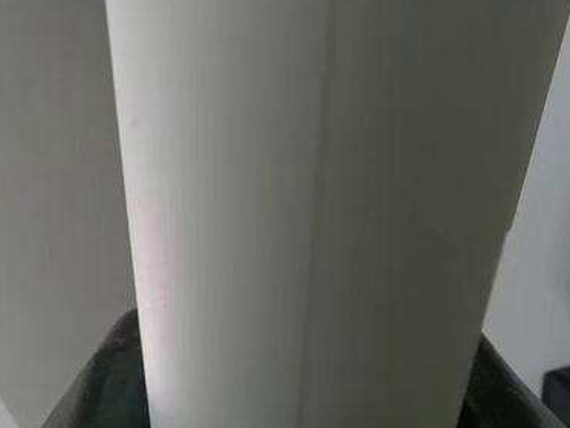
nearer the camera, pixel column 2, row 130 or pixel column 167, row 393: pixel column 167, row 393
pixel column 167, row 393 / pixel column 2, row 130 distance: 0.837 meters
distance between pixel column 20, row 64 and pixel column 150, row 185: 0.833 meters
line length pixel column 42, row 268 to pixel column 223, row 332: 0.870 meters
